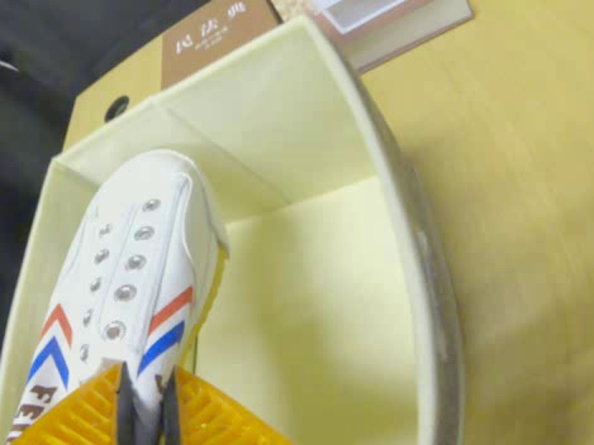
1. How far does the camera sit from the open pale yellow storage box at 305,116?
23.0 cm
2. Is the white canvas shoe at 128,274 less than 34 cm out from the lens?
yes
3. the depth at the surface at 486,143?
28.8 cm
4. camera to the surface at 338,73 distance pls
14.4 cm
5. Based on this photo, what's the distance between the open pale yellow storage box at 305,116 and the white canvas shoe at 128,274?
14.3 cm
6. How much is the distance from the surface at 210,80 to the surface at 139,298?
12.9 cm
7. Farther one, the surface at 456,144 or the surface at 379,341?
the surface at 456,144
